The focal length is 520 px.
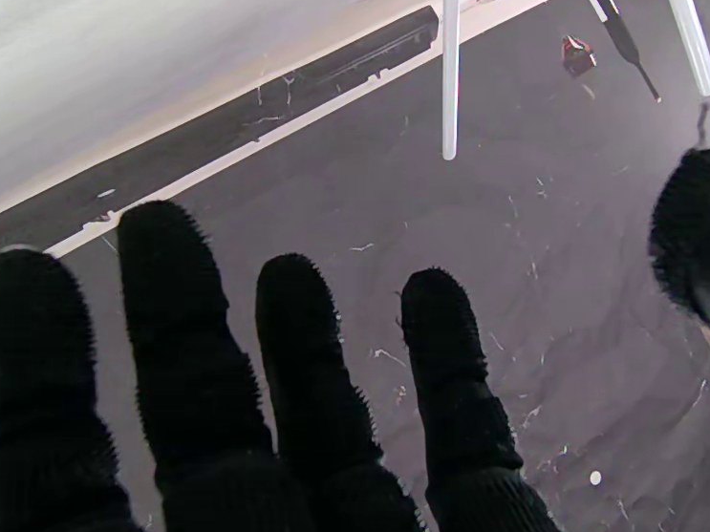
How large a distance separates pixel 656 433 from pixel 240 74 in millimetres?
728

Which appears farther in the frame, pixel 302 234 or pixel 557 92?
pixel 557 92

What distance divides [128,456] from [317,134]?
39.5 cm

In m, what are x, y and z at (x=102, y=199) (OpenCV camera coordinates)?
(-0.252, -0.068, 0.540)

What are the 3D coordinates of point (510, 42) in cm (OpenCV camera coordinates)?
(21.8, -31.1, 70.0)

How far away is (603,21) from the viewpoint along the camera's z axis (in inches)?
30.04

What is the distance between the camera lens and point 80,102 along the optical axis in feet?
1.271

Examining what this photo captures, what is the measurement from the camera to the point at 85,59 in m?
0.332

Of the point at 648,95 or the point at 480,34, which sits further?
the point at 648,95

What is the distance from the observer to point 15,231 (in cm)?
51.4

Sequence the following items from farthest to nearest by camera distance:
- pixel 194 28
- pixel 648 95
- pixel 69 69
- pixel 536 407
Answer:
1. pixel 648 95
2. pixel 536 407
3. pixel 194 28
4. pixel 69 69

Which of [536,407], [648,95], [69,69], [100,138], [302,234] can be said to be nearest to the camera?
[69,69]

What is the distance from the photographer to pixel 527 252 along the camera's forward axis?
2.231ft

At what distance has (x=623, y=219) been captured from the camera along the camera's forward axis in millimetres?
738

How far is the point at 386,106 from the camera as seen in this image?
0.633 m

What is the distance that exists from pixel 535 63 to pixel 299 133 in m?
0.363

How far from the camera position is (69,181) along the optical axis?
1.727 feet

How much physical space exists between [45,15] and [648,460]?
2.717 ft

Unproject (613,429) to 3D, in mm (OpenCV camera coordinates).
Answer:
(356, 224, 701)

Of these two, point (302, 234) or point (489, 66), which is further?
point (489, 66)

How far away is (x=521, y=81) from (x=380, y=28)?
21.3 centimetres

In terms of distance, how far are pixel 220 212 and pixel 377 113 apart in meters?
0.222

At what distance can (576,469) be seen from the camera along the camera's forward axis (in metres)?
0.679
